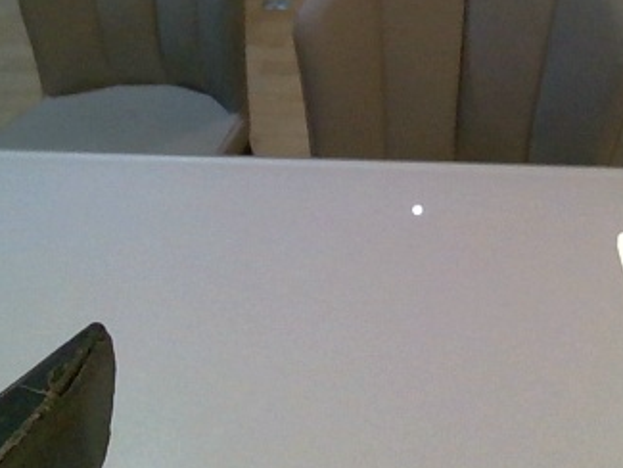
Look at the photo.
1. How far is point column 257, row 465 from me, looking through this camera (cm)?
51.4 centimeters
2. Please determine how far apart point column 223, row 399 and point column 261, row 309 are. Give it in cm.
10.2 centimeters
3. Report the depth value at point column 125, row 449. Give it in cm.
52.9 centimeters
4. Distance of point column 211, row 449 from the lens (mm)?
527 millimeters
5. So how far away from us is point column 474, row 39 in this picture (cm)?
99.4 centimeters
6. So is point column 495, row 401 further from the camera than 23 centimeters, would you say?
yes
